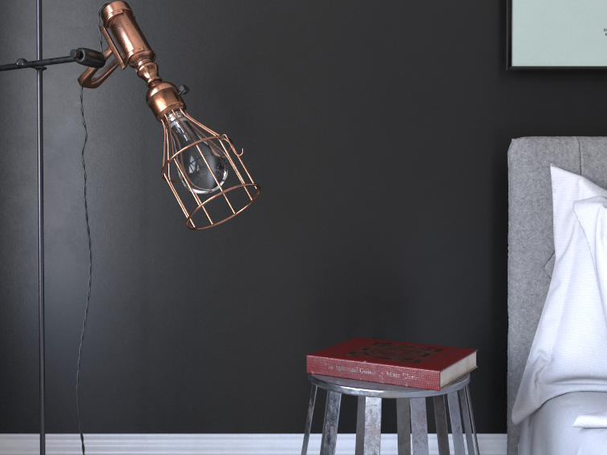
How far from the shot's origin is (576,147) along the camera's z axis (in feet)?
7.09

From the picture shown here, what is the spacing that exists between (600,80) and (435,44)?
1.81ft

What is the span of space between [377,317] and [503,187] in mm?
598

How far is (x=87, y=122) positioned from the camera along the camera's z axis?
7.72 ft

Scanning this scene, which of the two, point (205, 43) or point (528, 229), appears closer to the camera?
point (528, 229)

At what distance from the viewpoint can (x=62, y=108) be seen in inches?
92.7

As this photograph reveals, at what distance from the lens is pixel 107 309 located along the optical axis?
7.78 ft

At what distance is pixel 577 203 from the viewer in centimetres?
203

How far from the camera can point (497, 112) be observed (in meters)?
2.32

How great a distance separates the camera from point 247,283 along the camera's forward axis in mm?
2357

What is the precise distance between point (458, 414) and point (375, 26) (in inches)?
50.9

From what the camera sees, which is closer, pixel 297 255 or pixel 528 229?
pixel 528 229

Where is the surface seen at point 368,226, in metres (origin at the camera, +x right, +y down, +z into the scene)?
(0.21, 0.00, 2.34)

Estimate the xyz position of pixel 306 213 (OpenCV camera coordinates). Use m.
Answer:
(0.01, -0.05, 2.34)

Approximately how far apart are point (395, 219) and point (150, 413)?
3.40 feet

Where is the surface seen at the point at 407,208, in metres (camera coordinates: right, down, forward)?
(0.34, -0.06, 2.34)

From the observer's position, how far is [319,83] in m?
2.33

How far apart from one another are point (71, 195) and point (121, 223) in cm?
19

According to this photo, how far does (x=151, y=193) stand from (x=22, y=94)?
535 millimetres

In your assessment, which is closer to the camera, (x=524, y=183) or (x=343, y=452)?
(x=524, y=183)

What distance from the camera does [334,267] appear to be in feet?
7.70
